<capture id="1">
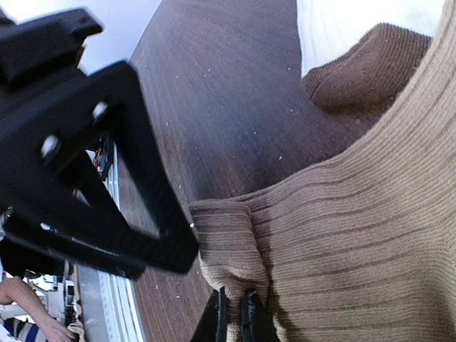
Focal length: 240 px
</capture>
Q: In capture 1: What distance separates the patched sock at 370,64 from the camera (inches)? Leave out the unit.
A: 2.6
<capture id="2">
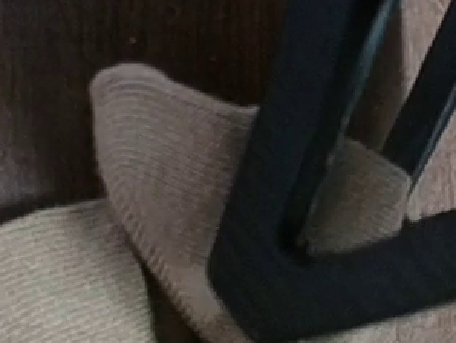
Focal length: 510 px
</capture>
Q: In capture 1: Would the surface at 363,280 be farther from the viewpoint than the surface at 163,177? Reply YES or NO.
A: NO
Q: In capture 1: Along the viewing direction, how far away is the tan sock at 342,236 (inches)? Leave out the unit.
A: 2.8
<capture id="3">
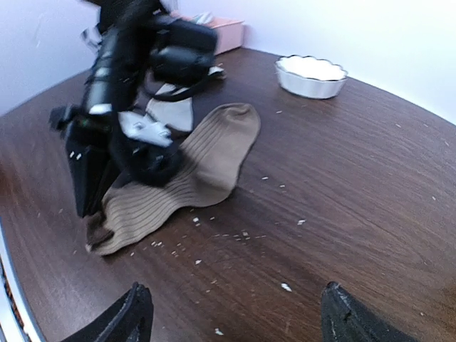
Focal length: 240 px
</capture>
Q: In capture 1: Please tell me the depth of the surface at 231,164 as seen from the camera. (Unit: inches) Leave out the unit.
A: 5.1
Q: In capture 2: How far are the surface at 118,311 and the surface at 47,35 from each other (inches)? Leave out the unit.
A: 2.0
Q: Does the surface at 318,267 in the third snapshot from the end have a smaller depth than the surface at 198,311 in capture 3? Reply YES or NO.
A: YES
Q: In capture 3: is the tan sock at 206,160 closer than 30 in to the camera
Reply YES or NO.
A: YES
